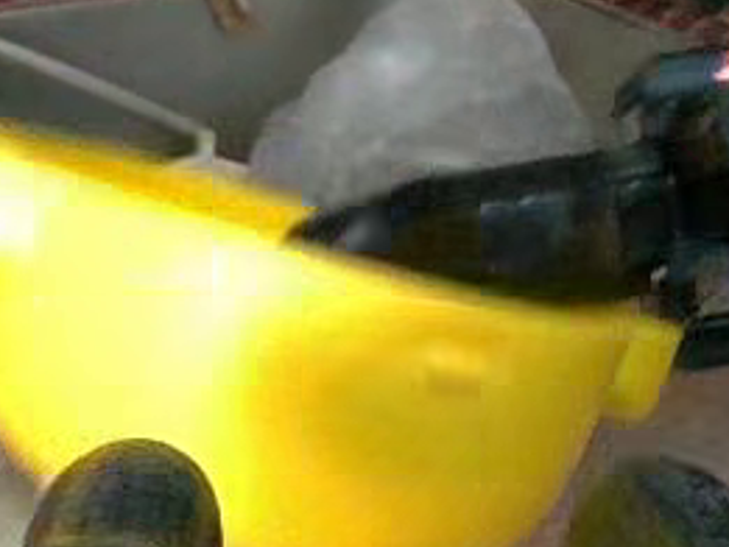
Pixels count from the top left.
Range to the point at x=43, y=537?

About 3.3 inches

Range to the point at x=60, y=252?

About 6.2 inches

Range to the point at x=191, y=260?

About 5.9 inches

